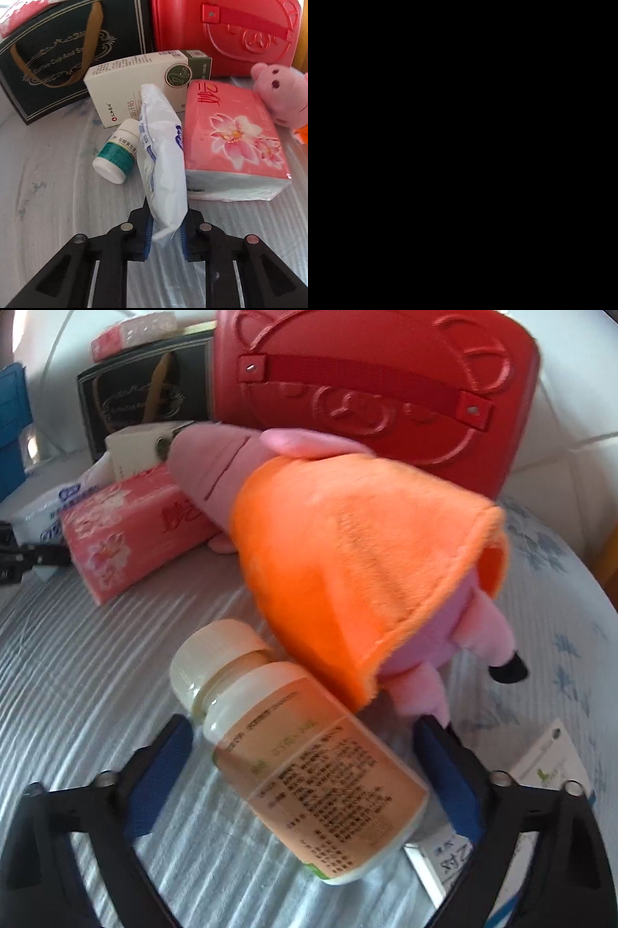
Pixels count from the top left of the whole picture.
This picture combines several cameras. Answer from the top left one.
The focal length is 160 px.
Operator: What distance is the small green-labelled pill bottle @ 118,154 from the camera at (m)?
Robot: About 0.131 meters.
Operator: Which is the closer of the two, the black gift bag @ 63,52 or the white wipes pack @ 162,159?
Robot: The white wipes pack is nearer the lens.
Operator: Checking: how far is the pink tissue pack @ 233,141 from my camera right now (m)?
Robot: I'd estimate 0.099 meters.
Operator: quick q: the spot at 161,251 farther from cam than the spot at 179,90? Return a boolean.
Robot: False
Operator: Which is farther out, the spot at 95,187 or the spot at 87,241?
Robot: The spot at 95,187, it's more distant.
Operator: Check which of the spot at 251,130 and the spot at 110,147 is farther from the camera.
Robot: The more distant is the spot at 110,147.
